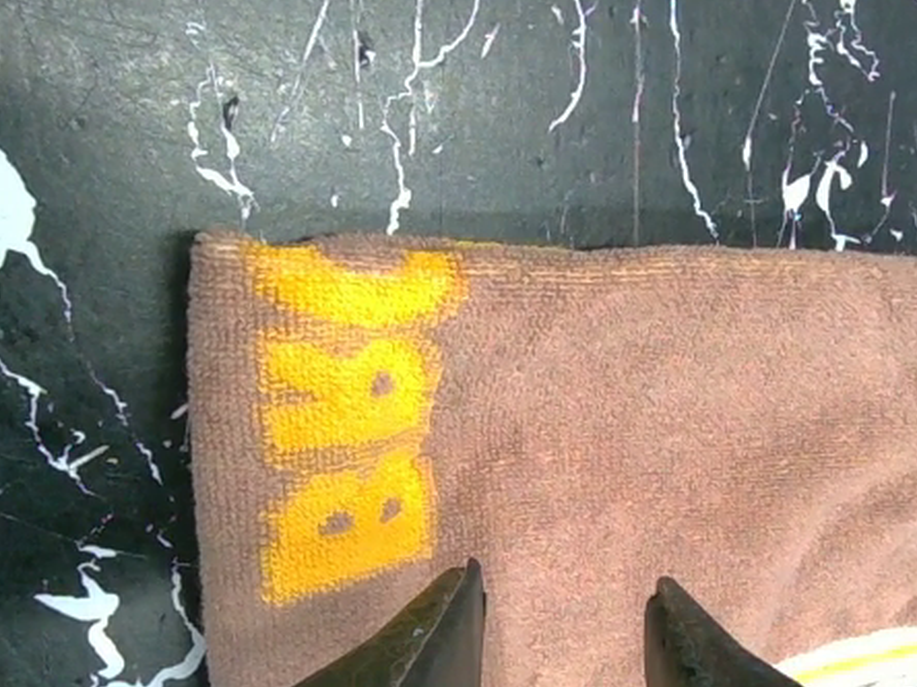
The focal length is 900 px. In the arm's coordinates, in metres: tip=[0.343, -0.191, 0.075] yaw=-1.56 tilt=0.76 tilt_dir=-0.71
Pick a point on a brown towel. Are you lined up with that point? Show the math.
Brown towel: at (759, 426)
Spot straight below the gripper: (444, 506)
Error right in the image ≈ 0.083 m
Error up in the image ≈ 0.006 m
Image right, in the arm's axes = (cos(yaw), sin(yaw)) = (cos(-1.56), sin(-1.56)) = (0.011, -1.000)
Image up, in the arm's axes = (-sin(yaw), cos(yaw)) = (1.000, 0.011)
Move = error right × image right + error up × image up = 0.083 × (0.011, -1.000) + 0.006 × (1.000, 0.011) = (0.007, -0.083) m
Target = tip + move = (0.343, -0.191) + (0.007, -0.083) = (0.350, -0.274) m
Distance to move = √(0.007² + (-0.083)²) = 0.083 m
Lined up (within 0.02 m)? 0.083 ≥ 0.02, so no
